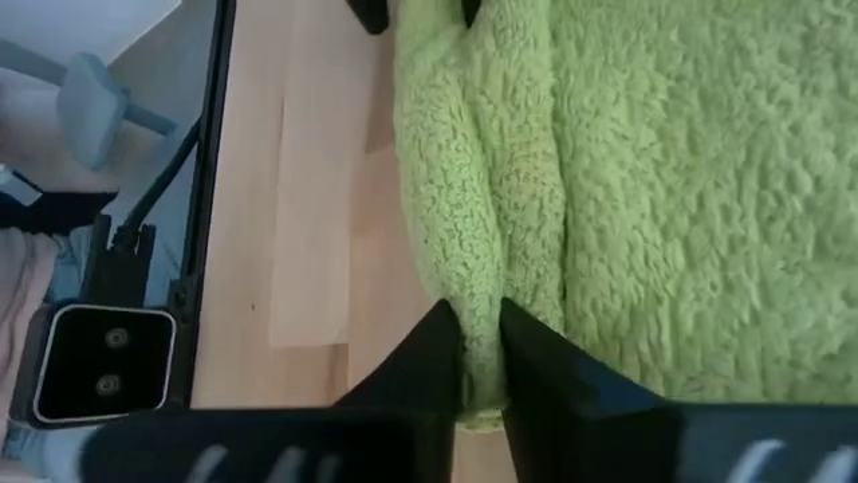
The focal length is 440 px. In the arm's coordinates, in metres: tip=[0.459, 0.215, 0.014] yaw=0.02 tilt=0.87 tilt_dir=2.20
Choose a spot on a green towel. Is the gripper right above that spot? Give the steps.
Green towel: at (480, 290)
Where the gripper would land: (499, 323)
Error right in the image ~ 0.007 m (measured parallel to the ground, though from here the point appears left of the landing spot)
Error up in the image ~ 0.004 m
Image right, in the arm's axes = (cos(yaw), sin(yaw)) = (cos(0.02), sin(0.02)) = (1.000, 0.020)
Image up, in the arm's axes = (-sin(yaw), cos(yaw)) = (-0.020, 1.000)
Move = error right * image right + error up * image up = 0.007 * (1.000, 0.020) + 0.004 * (-0.020, 1.000) = (0.007, 0.004) m
New position = tip + move = (0.459, 0.215) + (0.007, 0.004) = (0.466, 0.219) m
Distance to move = sqrt(0.007**2 + 0.004**2) = 0.008 m
Lined up (within 0.02 m)? 0.008 < 0.02, so yes
